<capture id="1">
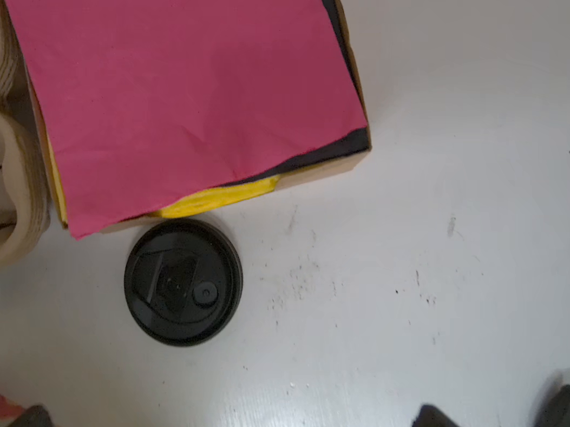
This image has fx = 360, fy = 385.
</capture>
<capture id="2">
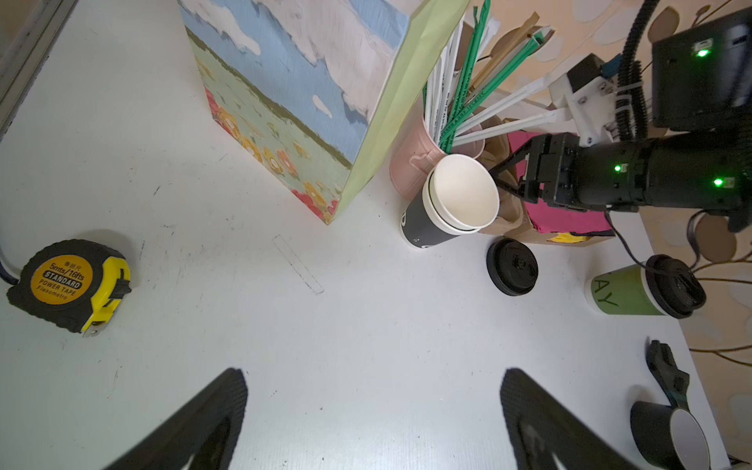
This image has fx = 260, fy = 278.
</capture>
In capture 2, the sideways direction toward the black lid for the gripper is right.
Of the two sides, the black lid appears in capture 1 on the left.
